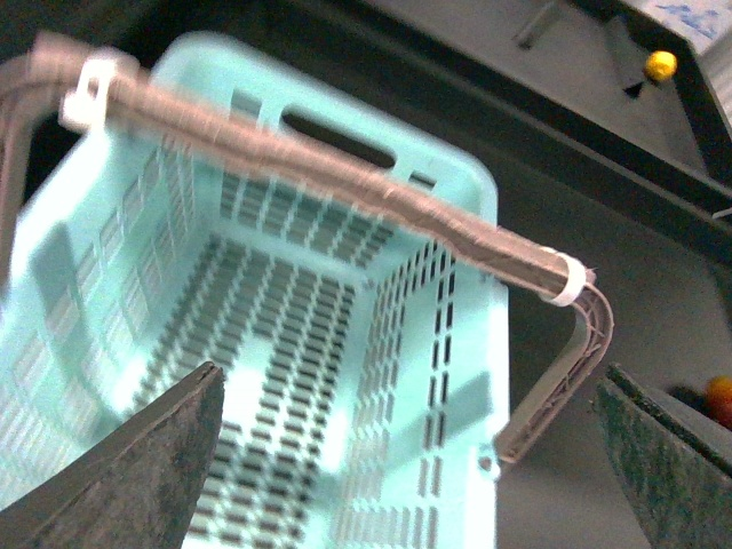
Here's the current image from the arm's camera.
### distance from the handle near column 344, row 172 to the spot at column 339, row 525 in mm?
322

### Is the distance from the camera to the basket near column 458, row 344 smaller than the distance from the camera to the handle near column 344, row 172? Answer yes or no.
No

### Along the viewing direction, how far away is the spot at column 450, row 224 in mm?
216

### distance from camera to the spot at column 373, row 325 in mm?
504

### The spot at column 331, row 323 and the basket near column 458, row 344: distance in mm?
180

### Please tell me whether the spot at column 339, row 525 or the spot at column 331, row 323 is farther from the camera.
spot at column 331, row 323

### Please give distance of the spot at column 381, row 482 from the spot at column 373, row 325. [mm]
179

